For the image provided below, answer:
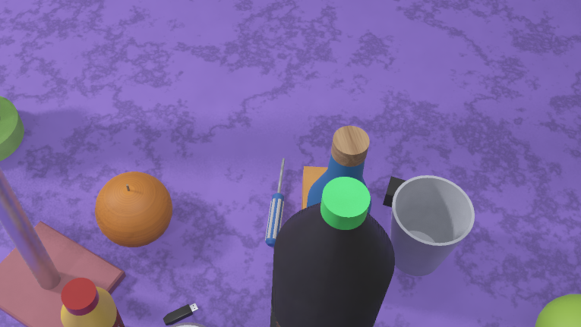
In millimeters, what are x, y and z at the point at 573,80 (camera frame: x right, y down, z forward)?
(388, -115, 908)

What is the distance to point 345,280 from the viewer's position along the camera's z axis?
439mm

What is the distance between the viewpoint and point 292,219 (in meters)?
0.477

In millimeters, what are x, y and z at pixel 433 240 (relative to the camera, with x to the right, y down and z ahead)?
(162, 88, 748)

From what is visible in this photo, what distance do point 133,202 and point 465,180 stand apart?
0.396m

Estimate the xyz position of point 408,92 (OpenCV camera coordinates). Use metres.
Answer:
(0.159, -0.095, 0.882)

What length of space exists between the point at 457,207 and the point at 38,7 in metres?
0.659

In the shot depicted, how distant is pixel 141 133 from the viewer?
824 mm

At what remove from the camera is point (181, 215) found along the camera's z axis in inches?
29.83

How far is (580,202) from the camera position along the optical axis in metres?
0.792

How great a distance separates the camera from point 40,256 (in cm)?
63.1

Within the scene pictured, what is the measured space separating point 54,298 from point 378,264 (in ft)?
1.267

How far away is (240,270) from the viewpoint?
72.0 cm

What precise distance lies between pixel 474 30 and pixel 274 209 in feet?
1.406

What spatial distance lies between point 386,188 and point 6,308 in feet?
1.445

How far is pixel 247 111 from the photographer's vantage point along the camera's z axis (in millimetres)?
851

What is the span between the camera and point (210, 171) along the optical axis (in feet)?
2.608
